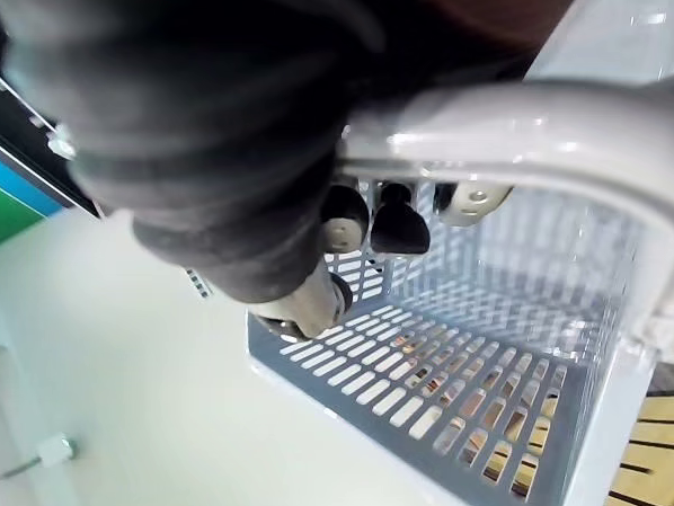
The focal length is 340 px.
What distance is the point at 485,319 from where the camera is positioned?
0.352 m

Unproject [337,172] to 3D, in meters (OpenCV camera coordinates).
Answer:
(0.000, -0.017, 0.074)

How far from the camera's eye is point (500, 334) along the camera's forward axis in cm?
34.3

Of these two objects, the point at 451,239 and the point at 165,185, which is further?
the point at 451,239

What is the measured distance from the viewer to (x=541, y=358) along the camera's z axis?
31.0 cm

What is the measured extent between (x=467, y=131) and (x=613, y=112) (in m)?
0.019

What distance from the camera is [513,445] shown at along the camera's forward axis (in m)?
0.223

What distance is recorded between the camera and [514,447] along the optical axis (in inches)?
8.70

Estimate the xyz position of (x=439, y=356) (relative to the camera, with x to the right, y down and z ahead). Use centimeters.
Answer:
(9.2, 9.4, 31.0)

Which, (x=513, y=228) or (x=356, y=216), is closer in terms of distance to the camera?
(x=356, y=216)

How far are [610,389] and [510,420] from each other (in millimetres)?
111

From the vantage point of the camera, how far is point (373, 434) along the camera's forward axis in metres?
0.224

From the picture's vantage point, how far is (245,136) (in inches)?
2.09

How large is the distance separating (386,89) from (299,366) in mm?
249

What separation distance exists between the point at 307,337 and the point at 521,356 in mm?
276

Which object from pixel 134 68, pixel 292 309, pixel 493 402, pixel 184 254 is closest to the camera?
pixel 134 68

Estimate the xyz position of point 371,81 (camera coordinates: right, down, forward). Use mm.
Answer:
(7, -33, 67)

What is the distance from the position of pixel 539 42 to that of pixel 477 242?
0.274m

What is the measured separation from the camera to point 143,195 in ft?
0.183

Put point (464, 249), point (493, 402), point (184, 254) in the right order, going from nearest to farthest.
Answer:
point (184, 254) < point (493, 402) < point (464, 249)

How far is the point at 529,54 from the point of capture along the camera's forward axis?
8.7 centimetres

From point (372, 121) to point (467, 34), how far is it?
0.031 meters

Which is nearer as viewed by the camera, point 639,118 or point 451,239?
point 639,118
